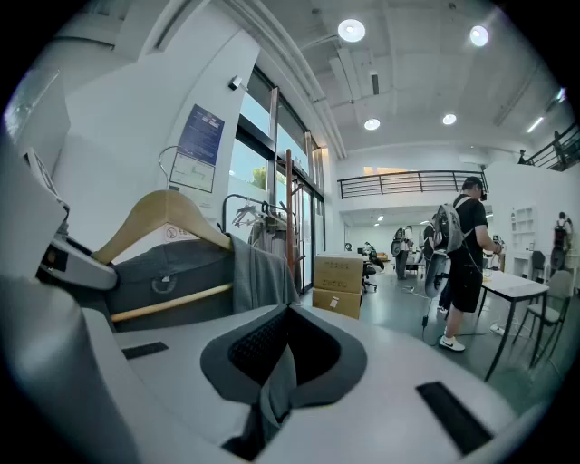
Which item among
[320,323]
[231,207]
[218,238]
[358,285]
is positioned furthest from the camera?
[231,207]

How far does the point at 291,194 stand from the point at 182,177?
687 millimetres

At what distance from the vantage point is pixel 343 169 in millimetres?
5014

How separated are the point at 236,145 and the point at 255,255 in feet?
5.939

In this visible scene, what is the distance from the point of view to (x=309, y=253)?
3.286 meters

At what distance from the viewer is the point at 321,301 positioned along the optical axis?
97.8 centimetres

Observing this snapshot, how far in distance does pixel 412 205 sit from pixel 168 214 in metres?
5.880

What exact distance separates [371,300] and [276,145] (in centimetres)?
331.1

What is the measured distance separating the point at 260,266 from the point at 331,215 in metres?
4.230

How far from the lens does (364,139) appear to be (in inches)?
165.90

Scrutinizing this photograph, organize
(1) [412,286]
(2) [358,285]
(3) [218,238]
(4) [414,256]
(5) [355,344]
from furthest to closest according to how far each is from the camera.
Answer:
(4) [414,256] → (1) [412,286] → (2) [358,285] → (3) [218,238] → (5) [355,344]

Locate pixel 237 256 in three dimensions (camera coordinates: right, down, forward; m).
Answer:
(-0.088, 0.036, 0.220)

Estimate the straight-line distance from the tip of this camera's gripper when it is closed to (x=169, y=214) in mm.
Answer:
174

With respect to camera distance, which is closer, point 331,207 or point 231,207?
point 231,207

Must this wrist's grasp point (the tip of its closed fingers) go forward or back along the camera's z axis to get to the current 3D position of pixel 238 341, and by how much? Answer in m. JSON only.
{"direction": "back", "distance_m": 0.048}

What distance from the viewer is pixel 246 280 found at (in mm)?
224

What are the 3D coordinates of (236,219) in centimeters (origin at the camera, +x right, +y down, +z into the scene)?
(-51.1, -14.0, 122.9)

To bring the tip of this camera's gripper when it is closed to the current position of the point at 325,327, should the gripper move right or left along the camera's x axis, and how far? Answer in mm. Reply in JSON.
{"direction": "right", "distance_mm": 28}

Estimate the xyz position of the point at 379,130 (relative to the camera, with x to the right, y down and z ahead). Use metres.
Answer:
(3.183, -3.728, 3.693)

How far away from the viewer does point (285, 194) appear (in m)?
2.377

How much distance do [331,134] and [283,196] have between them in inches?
134.31

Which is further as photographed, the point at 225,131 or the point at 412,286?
the point at 412,286

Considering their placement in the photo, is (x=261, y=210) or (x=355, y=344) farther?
(x=261, y=210)

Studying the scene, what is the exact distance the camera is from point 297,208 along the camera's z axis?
266.1 centimetres

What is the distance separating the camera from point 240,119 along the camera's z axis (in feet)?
4.338

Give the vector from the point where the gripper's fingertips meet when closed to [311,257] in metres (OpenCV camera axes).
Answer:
(0.531, 0.531, 3.287)

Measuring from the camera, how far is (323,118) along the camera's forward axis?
3215 millimetres
